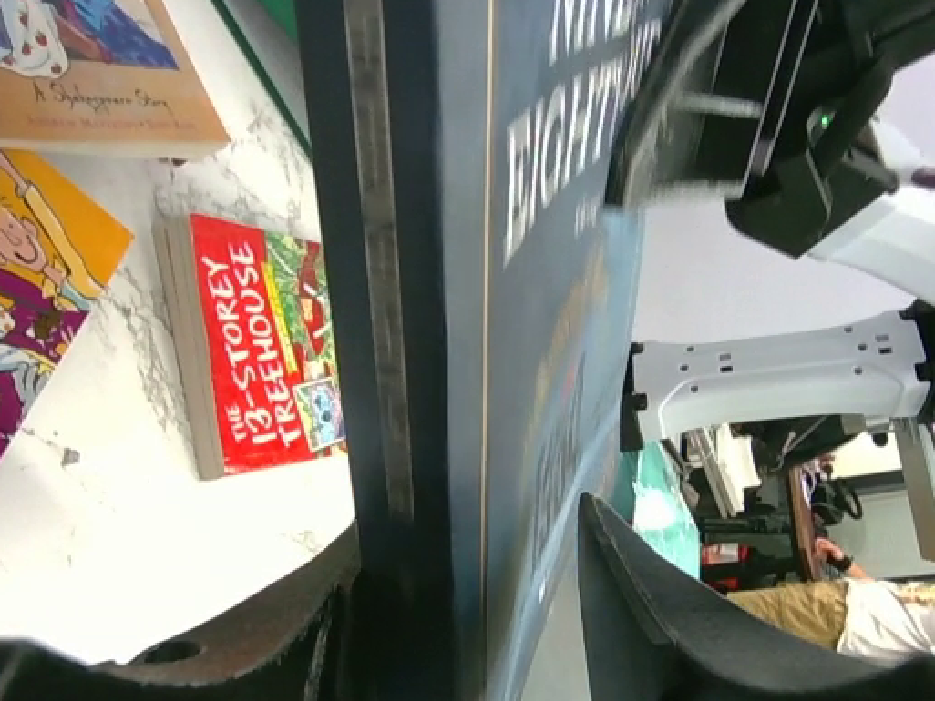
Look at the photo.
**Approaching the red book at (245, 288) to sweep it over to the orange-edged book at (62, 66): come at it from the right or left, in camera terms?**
Right

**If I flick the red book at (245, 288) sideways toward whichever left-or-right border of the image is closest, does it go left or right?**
Left

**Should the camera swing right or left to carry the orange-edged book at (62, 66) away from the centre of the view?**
Right

